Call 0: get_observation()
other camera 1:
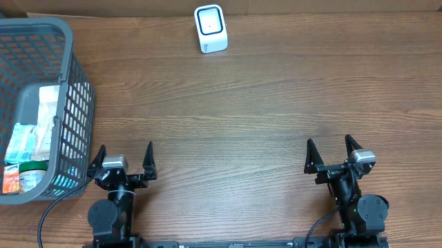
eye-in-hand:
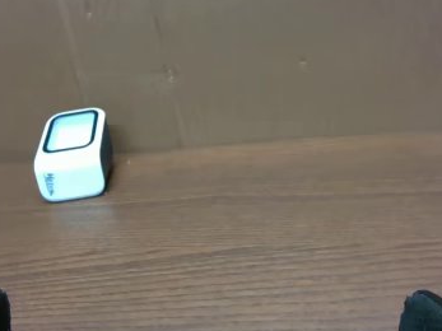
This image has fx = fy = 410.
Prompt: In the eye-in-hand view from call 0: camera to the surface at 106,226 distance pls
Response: approx. 48.7 cm

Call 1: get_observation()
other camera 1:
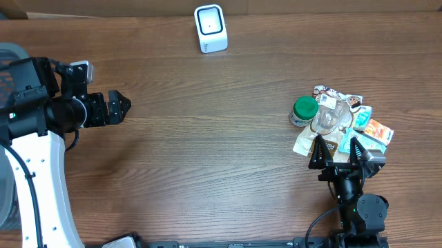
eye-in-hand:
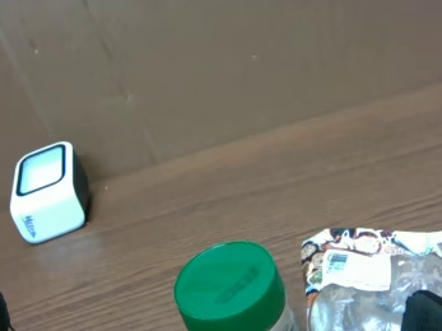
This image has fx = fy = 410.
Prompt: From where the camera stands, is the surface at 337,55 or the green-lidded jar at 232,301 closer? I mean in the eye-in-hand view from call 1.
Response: the green-lidded jar at 232,301

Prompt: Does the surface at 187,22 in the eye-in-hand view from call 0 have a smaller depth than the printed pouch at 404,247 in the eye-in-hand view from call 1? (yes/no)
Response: no

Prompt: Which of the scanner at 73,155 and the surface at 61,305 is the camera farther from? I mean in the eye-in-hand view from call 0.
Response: the scanner at 73,155

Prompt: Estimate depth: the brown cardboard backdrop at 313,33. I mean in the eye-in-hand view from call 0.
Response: approx. 56.4 cm

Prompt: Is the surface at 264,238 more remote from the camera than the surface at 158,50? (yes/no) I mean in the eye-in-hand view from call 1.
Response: no

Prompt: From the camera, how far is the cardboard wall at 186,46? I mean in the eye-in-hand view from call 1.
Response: approx. 56.8 cm

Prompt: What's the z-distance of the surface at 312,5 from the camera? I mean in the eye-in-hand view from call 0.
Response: approx. 54.9 cm

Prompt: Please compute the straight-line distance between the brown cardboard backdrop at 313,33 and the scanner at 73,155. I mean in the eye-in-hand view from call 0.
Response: approx. 36.3 cm

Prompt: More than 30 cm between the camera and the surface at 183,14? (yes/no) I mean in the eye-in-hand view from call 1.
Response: yes

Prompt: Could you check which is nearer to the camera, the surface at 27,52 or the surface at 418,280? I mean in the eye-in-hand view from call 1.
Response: the surface at 418,280

